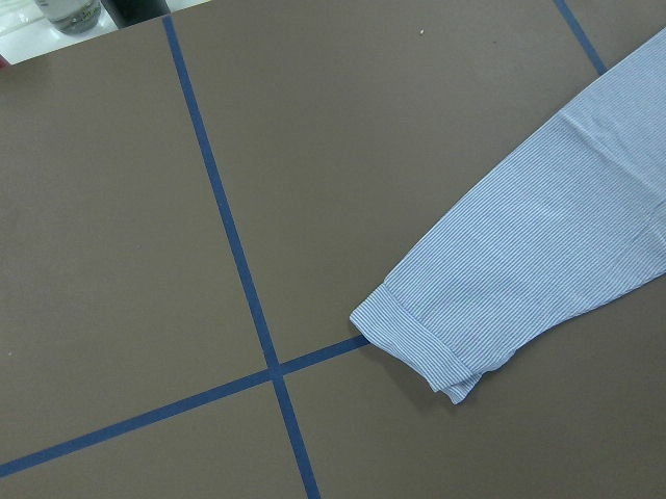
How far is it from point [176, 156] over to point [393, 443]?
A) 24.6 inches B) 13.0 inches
B) 13.0 inches
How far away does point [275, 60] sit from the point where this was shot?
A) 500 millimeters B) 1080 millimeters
A) 500 millimeters
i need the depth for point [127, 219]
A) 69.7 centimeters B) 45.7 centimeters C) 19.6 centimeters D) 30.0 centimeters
B) 45.7 centimeters
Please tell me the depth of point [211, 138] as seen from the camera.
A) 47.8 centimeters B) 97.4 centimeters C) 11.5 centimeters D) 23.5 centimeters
A) 47.8 centimeters
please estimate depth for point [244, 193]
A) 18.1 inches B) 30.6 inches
A) 18.1 inches
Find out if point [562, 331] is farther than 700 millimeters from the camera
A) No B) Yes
A) No
